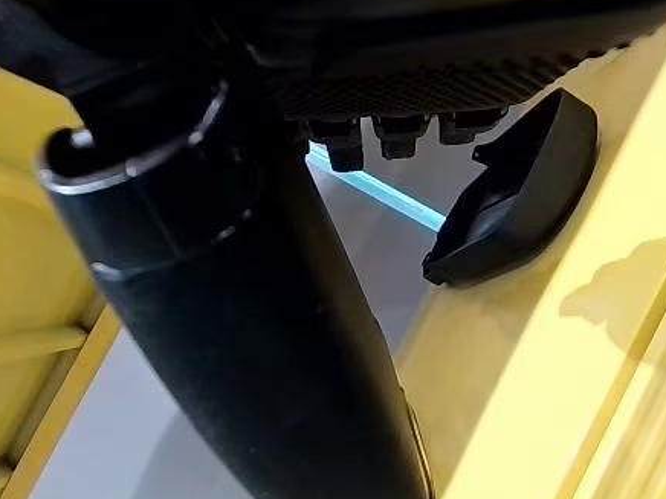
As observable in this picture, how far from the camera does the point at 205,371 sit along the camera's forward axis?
2.40 inches

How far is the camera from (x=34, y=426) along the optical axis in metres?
0.611

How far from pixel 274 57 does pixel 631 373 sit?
207 mm

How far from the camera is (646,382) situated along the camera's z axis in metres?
0.180

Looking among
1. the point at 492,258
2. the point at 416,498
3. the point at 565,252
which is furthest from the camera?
the point at 492,258

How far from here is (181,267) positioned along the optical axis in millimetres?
54

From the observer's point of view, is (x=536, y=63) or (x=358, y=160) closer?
(x=536, y=63)

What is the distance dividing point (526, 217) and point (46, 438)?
2.144 feet

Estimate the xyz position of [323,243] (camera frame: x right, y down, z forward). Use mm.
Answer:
(-1, -1, 62)

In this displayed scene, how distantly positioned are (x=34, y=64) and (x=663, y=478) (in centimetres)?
22.9

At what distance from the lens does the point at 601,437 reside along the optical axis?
18.8cm

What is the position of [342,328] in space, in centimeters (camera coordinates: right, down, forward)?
(0.1, 1.1, 6.4)

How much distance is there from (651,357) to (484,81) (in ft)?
0.585

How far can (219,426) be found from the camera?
2.59 inches

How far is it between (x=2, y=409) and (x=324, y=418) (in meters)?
0.642

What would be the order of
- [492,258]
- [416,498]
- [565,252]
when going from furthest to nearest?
[492,258] > [565,252] > [416,498]

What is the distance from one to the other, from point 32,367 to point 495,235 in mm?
553

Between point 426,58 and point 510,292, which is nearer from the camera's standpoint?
point 426,58

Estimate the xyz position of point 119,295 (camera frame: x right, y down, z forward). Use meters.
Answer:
(-0.026, 0.006, 0.057)

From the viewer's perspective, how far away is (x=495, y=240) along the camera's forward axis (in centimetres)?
36.1

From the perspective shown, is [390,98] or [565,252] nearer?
[390,98]

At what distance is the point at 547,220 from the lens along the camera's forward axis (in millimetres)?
343

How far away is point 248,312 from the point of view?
0.058 meters
